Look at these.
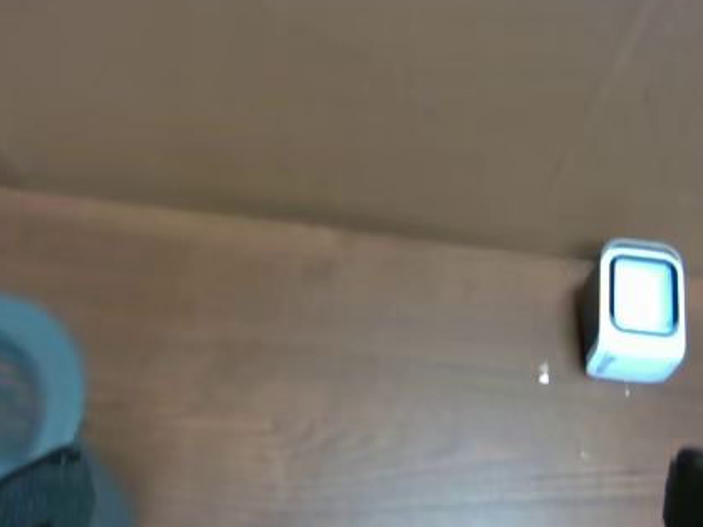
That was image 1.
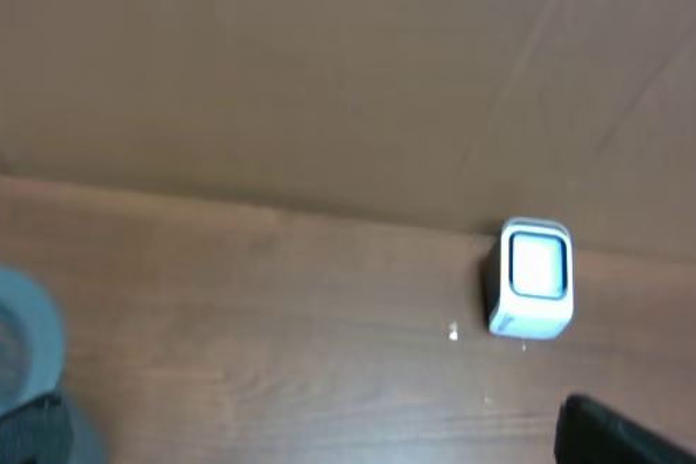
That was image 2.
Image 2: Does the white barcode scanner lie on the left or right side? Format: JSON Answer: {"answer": "right"}
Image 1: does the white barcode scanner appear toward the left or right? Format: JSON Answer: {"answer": "right"}
